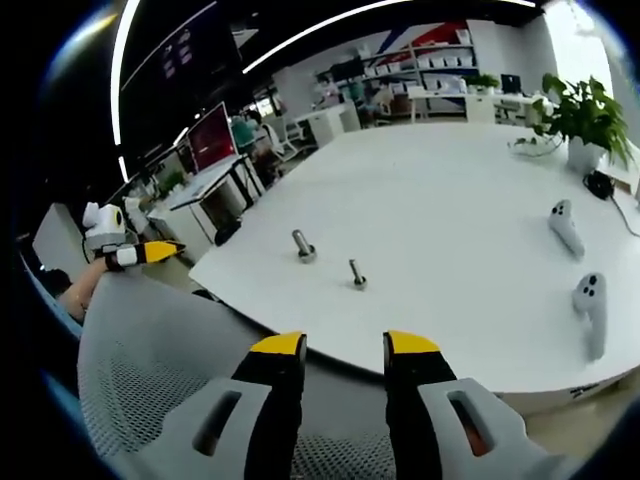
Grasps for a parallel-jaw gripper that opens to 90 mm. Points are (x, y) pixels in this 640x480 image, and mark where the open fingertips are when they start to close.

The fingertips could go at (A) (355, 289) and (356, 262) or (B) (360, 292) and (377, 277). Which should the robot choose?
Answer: A

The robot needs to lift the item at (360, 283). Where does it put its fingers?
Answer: [[353, 285], [361, 265]]

